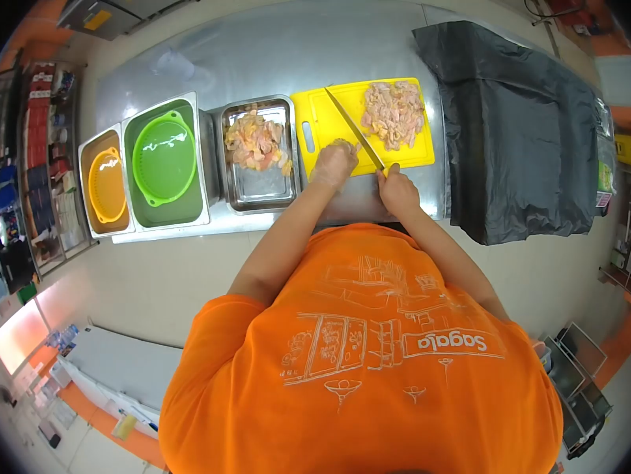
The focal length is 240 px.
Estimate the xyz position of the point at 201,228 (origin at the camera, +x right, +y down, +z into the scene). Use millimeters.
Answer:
(-358, -27, 698)

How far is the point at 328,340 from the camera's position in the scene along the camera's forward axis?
0.212 metres

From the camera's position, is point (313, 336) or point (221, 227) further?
point (221, 227)

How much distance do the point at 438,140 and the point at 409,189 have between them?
0.702ft

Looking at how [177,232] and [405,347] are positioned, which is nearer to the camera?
[405,347]

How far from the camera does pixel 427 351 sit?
19.0 cm

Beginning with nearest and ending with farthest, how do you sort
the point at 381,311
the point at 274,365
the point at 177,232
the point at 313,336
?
the point at 274,365 → the point at 313,336 → the point at 381,311 → the point at 177,232

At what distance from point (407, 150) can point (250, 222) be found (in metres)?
0.480

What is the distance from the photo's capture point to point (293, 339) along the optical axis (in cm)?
21.7

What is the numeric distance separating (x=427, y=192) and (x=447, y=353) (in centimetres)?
53.4

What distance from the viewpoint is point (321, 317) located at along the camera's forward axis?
23.5 cm

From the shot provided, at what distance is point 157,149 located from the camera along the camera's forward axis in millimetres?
513

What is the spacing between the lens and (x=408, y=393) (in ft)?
0.520

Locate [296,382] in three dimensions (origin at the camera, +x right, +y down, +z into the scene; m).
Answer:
(-0.017, 0.124, 0.180)

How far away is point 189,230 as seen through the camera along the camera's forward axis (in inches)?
27.30

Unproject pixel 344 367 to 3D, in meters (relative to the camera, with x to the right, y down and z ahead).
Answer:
(0.025, 0.114, 0.190)

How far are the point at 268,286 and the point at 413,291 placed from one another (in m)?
0.240

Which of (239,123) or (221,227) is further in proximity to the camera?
(221,227)

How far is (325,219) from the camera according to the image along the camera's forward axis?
648mm

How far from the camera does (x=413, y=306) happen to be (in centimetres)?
25.6

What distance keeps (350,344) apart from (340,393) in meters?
0.049

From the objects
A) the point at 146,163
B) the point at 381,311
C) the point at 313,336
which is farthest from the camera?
the point at 146,163

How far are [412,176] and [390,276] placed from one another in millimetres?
396
